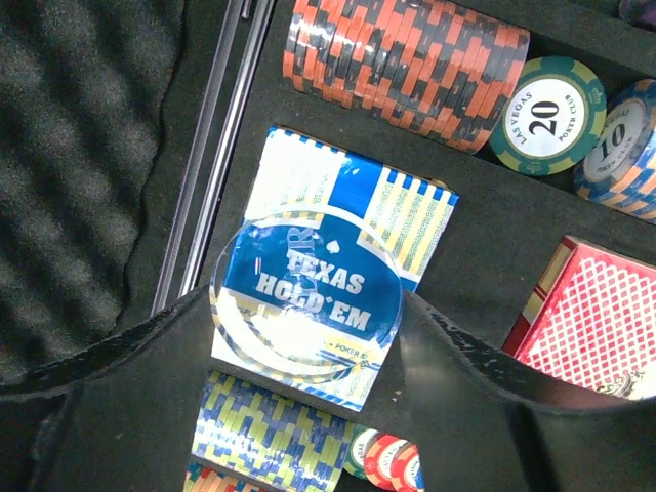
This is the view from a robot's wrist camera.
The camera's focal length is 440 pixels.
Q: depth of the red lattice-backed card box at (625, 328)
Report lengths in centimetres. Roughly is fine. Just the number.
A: 15
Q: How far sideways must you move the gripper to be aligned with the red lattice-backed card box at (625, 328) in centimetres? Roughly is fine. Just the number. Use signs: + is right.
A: 11
